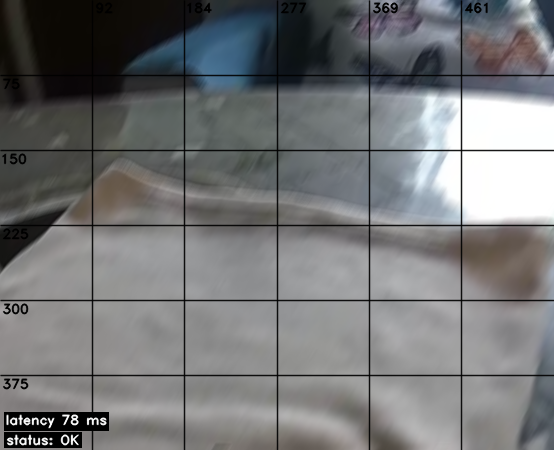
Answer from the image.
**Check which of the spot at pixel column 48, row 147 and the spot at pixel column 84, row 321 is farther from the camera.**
spot at pixel column 48, row 147

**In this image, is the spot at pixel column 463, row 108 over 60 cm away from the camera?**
no

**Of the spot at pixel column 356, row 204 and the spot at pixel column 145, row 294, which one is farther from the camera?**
spot at pixel column 356, row 204

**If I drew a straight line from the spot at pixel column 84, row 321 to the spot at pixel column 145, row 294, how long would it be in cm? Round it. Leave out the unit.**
3

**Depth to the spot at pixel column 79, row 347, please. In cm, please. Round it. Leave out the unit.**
25

